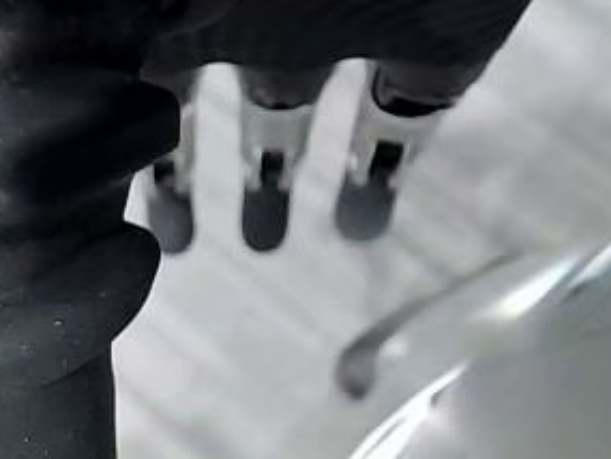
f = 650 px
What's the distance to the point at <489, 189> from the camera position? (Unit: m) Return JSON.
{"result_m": 0.586}
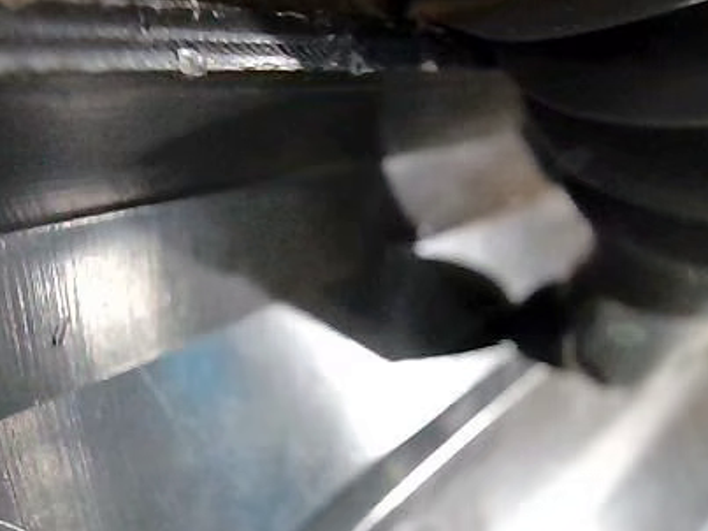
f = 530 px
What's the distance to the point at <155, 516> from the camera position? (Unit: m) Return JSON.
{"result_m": 0.068}
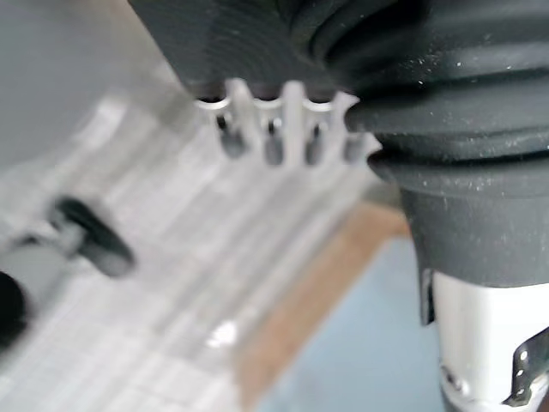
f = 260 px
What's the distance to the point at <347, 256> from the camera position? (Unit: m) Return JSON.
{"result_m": 0.567}
